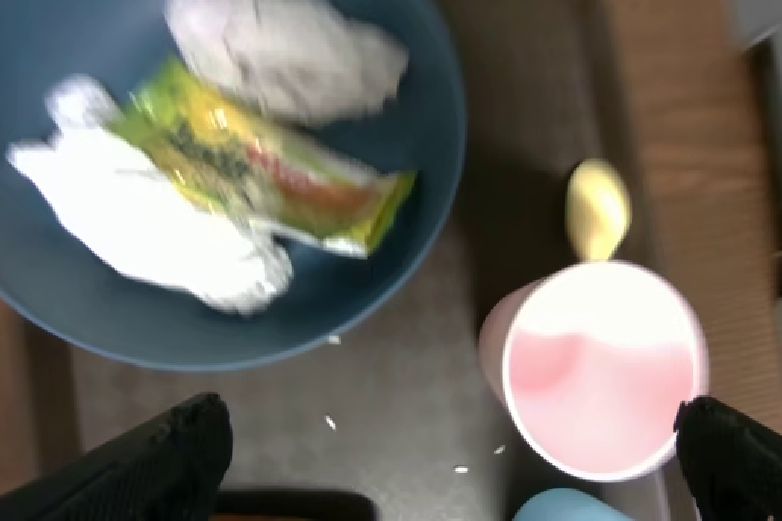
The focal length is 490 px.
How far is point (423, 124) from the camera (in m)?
0.232
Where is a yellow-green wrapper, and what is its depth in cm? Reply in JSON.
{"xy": [246, 165], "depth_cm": 22.2}
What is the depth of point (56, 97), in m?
0.216
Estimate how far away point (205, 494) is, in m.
0.085
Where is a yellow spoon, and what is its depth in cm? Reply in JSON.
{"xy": [596, 205], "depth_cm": 26.3}
